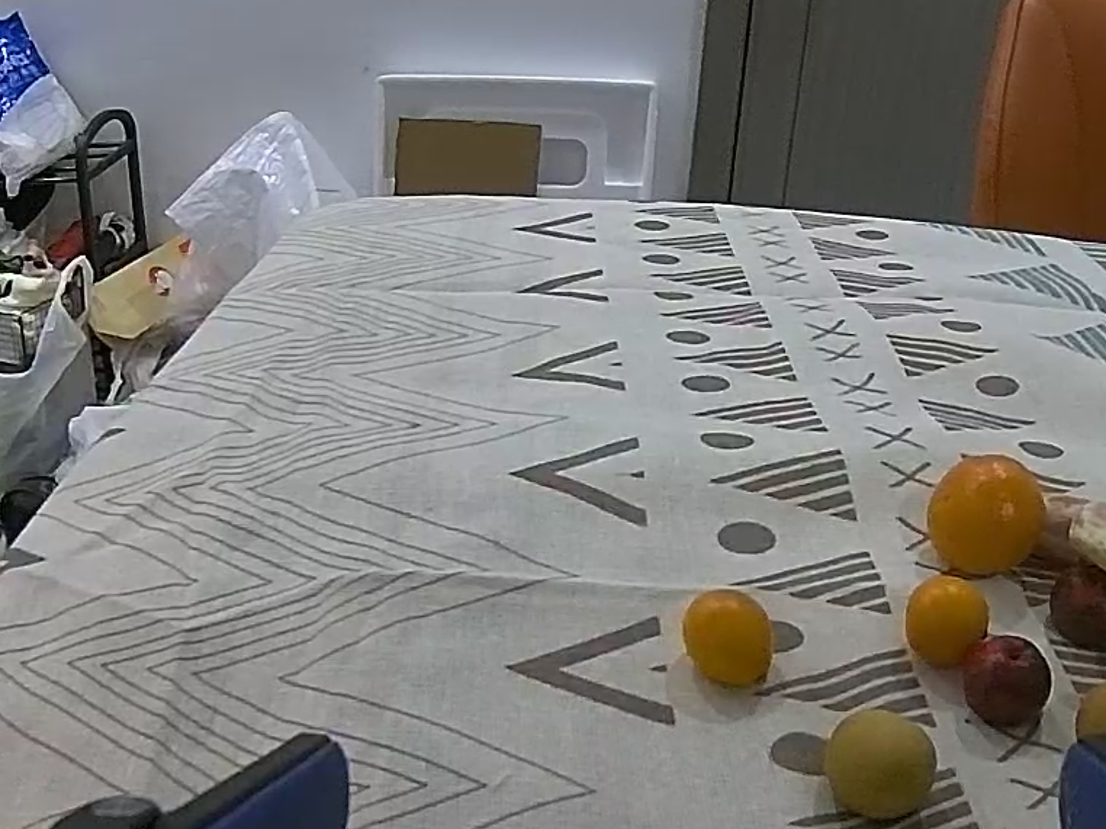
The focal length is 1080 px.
Query: Where should a robot be, left or right of the yellow-green fruit at (878, 760), to pull it away from the side edge of the picture it's nearest?
Result: Left.
Query: Were the yellow-green fruit at (878, 760) exchanged with an item placed at the very middle of the picture, in which direction, right or left, would the item be carried?
Result: Right.
